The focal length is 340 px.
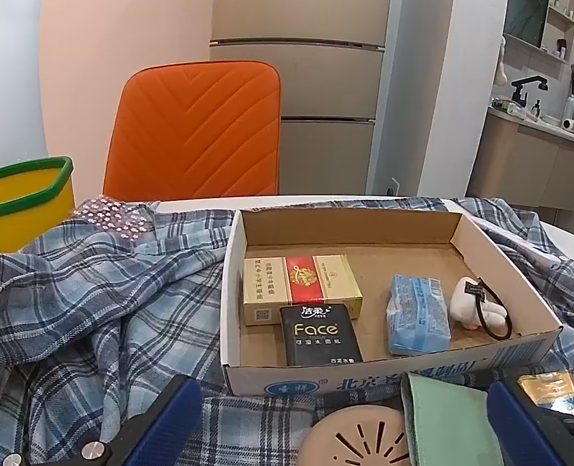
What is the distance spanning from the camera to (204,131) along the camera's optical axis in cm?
59.0

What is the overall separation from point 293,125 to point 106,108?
37.97 inches

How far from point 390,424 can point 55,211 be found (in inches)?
14.13

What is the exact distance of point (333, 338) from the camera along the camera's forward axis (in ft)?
0.682

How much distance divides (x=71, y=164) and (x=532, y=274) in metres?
0.524

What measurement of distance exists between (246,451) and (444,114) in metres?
1.252

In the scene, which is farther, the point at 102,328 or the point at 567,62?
the point at 567,62

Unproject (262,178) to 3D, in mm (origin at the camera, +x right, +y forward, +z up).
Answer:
(-43, 578, 93)

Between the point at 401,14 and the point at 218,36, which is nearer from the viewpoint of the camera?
the point at 218,36

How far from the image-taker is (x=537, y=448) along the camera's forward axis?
54mm

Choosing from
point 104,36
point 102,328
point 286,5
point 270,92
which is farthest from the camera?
point 104,36

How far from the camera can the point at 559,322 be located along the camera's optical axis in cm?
18.6

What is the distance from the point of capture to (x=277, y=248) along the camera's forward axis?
13.21 inches

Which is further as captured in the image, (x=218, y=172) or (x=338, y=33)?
(x=338, y=33)

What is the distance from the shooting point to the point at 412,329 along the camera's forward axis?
21.3 centimetres

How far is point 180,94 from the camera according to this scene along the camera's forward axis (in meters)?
0.581

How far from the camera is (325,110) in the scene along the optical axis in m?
1.006

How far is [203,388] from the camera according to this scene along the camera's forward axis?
0.200 meters

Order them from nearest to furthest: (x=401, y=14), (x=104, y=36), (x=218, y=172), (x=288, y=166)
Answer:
1. (x=218, y=172)
2. (x=288, y=166)
3. (x=104, y=36)
4. (x=401, y=14)

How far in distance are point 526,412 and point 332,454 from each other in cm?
11.0

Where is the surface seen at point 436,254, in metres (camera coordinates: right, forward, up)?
(0.158, 0.337, -0.020)

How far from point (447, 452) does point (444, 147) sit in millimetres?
1245

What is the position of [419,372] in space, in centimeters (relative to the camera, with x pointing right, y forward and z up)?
(7.9, 18.1, -8.3)
